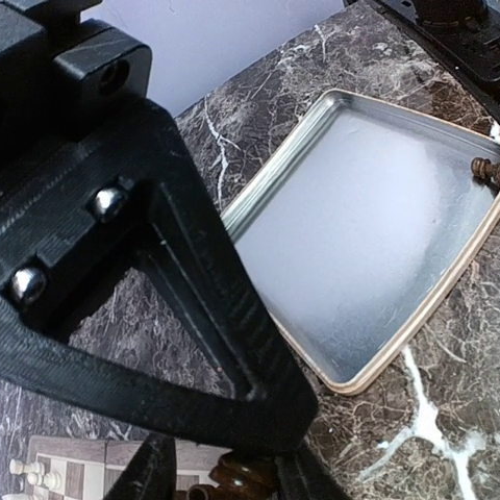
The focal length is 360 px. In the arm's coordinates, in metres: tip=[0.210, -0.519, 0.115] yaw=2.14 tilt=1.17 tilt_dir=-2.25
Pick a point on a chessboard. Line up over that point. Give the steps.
Chessboard: pixel (89, 468)
Spot straight below the gripper: (223, 441)
Gap right in the image: about -0.185 m
Gap up in the image: about -0.007 m
Image right, in the arm's axes = (cos(yaw), sin(yaw)) = (cos(2.14), sin(2.14)) = (-0.539, 0.842)
Image up, in the arm's axes = (-sin(yaw), cos(yaw)) = (-0.842, -0.539)
Move = gap right * image right + gap up * image up = -0.185 * (-0.539, 0.842) + (-0.007) * (-0.842, -0.539) = (0.106, -0.152) m
Target = tip + move = (0.210, -0.519) + (0.106, -0.152) = (0.316, -0.671) m
Distance to move = sqrt(0.106^2 + (-0.152)^2) = 0.185 m
Lined up already (within 0.02 m)? 0.185 >= 0.02, so no
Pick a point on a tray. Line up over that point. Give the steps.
Tray: pixel (364, 219)
Spot straight below the gripper: (223, 441)
Gap right in the image: about 0.040 m
Gap up in the image: about 0.130 m
Image right, in the arm's axes = (cos(yaw), sin(yaw)) = (cos(2.14), sin(2.14)) = (-0.539, 0.842)
Image up, in the arm's axes = (-sin(yaw), cos(yaw)) = (-0.842, -0.539)
Move = gap right * image right + gap up * image up = 0.040 * (-0.539, 0.842) + 0.130 * (-0.842, -0.539) = (-0.131, -0.036) m
Target = tip + move = (0.210, -0.519) + (-0.131, -0.036) = (0.079, -0.555) m
Distance to move = sqrt((-0.131)^2 + (-0.036)^2) = 0.136 m
Lined up already (within 0.02 m)? 0.136 >= 0.02, so no
